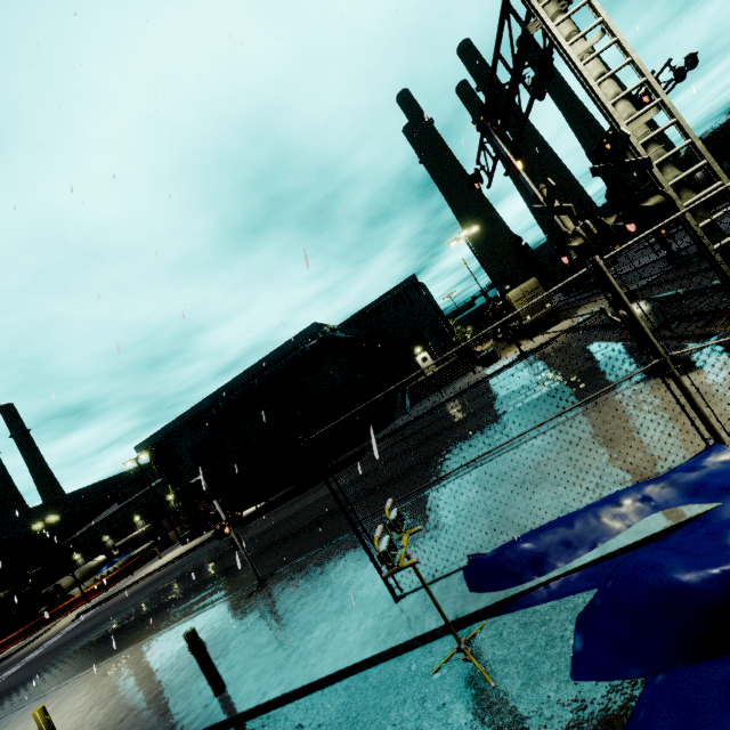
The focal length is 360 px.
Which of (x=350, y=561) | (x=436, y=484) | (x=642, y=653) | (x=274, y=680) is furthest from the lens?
(x=436, y=484)

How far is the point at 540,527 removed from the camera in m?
5.11

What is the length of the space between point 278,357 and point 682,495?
97.5 feet

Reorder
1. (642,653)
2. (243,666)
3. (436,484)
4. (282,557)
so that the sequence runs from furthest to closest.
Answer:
(282,557)
(436,484)
(243,666)
(642,653)

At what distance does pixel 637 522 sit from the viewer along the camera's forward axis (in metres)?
4.57

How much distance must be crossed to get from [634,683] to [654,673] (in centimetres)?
19

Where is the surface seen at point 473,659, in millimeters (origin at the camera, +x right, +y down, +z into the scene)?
(1225, 3316, 4105)

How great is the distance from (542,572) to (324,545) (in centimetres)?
749

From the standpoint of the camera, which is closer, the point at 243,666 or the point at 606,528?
the point at 606,528

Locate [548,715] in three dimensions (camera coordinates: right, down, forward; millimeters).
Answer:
(1635, 3132, 3260)

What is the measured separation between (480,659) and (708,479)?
352 cm

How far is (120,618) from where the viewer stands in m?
20.5

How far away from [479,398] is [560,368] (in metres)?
5.10

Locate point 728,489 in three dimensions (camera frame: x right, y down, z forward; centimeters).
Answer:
(416, 143, 418)

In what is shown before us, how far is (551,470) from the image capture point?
7.11 m

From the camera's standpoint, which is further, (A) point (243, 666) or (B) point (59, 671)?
(B) point (59, 671)

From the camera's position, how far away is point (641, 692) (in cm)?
297

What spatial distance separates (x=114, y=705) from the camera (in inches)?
343

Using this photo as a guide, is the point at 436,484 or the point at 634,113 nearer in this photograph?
the point at 634,113

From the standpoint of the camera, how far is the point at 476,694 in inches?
151

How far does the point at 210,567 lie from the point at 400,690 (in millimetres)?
18433

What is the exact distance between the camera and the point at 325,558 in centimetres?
977

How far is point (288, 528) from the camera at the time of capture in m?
17.2
